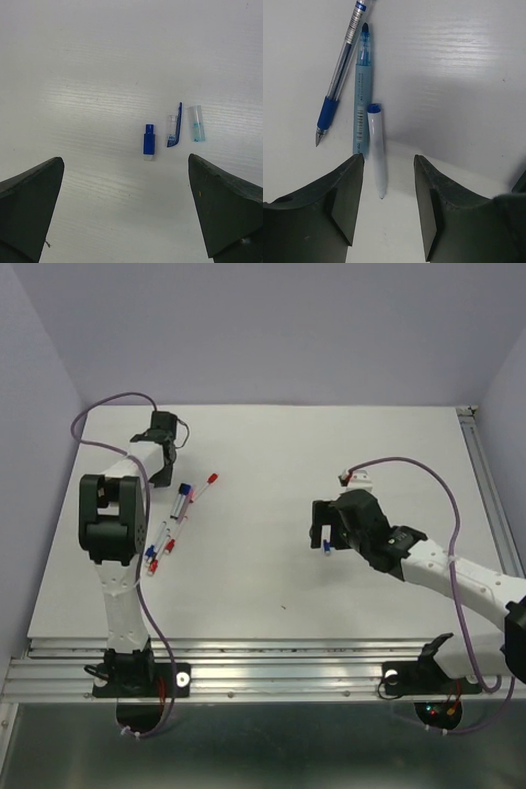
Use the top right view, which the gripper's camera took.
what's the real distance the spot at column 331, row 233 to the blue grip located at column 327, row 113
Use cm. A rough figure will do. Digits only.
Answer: 11
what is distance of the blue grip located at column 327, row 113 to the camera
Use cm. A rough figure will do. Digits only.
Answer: 17
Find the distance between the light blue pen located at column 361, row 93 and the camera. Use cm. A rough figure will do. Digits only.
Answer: 15
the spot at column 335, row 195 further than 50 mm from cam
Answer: yes
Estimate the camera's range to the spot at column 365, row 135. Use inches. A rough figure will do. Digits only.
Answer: 7
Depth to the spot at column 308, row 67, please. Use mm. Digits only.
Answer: 171
